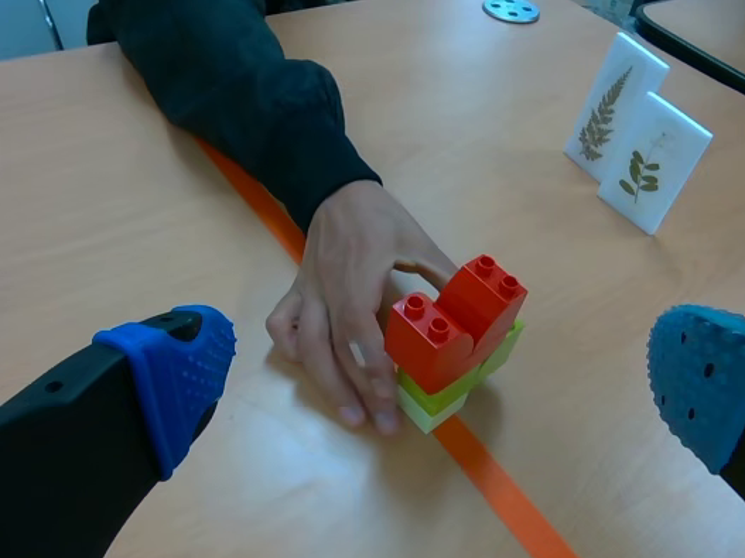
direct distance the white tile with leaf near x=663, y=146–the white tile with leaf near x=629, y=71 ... 0.066 m
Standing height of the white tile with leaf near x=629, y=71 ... 0.105 m
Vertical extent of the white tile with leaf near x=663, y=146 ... 0.088 m
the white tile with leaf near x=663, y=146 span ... 0.089 m
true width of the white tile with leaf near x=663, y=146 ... 0.054 m
